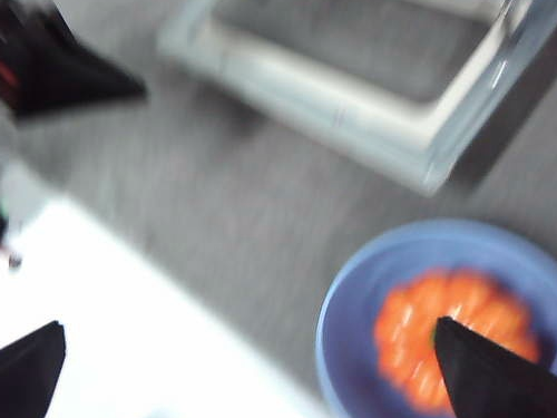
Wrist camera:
Q1. Within the frame, could more equal-width items be lined up side by side to the left of the pumpkin at pixel (408, 340) than to its right?
A1. Yes

Q2. Hit the pumpkin at pixel (408, 340) sideways toward the nearest side edge of the frame. Which way is that, left or right?
A2. Right

